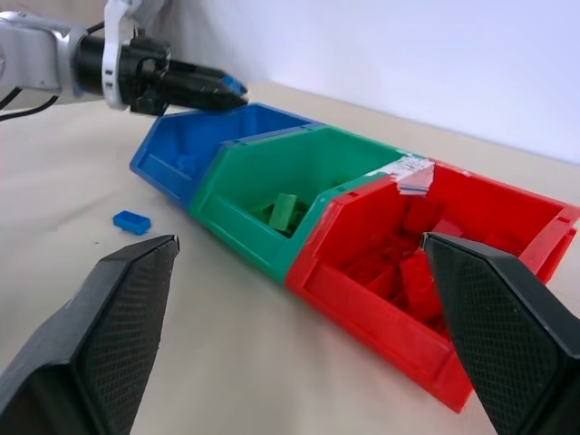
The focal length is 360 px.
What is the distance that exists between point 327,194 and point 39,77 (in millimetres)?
258

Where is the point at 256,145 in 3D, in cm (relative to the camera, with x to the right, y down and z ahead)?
(-2.5, -6.3, 31.8)

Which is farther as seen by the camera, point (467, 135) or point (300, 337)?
point (467, 135)

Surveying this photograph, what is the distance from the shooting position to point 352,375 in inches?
8.24

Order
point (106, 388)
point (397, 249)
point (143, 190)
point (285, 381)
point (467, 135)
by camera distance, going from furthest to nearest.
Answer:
point (467, 135)
point (143, 190)
point (397, 249)
point (285, 381)
point (106, 388)

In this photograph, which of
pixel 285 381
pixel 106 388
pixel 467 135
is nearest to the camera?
pixel 106 388

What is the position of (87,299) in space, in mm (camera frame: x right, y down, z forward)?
(-35, 15, 64)

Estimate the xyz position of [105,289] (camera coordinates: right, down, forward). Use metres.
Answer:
(-0.033, 0.014, 0.066)

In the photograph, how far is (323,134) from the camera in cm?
37.7

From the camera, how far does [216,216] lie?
29.2 centimetres

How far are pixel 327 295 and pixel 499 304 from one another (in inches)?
6.37

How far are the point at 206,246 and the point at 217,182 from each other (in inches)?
2.22

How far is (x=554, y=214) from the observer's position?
0.26m

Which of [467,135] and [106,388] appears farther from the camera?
[467,135]

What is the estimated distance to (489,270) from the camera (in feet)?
0.23

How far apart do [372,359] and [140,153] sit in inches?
11.62

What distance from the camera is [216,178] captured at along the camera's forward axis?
0.30 m

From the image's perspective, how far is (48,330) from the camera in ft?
0.19

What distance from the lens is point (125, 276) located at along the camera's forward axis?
0.229 feet

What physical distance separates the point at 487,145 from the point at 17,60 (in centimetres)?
64.6

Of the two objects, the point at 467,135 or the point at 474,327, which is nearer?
the point at 474,327

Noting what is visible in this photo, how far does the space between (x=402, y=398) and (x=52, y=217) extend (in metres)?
0.33

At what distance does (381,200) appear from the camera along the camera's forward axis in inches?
10.54
